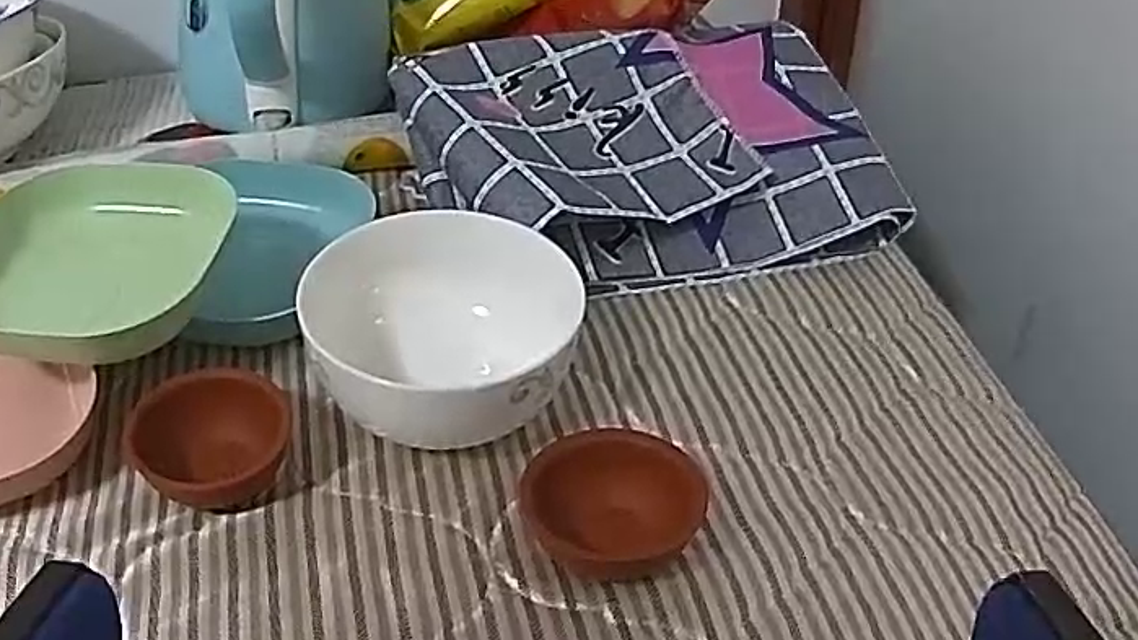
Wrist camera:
To move the blue plate located at (297,210) to the centre of the picture, should it be slid right or left?
Right.
Looking at this photo's reflection in a mirror, which side of the picture is the blue plate located at (297,210) on, left or right?
Right.
